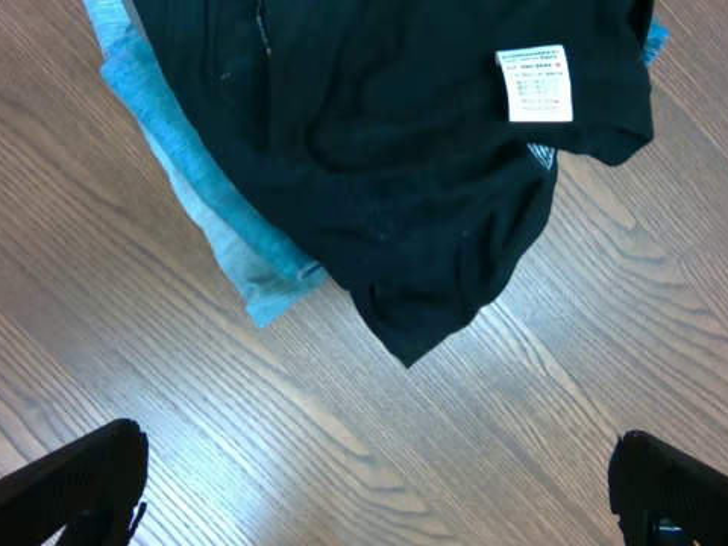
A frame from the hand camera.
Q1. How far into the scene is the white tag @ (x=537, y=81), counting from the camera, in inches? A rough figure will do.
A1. Around 7 inches.

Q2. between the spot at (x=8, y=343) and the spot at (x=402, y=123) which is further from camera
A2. I'd go with the spot at (x=8, y=343).

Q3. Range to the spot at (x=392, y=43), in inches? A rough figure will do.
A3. Approximately 8 inches.

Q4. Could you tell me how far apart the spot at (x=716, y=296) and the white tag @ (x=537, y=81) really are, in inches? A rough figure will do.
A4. Estimated: 13 inches.

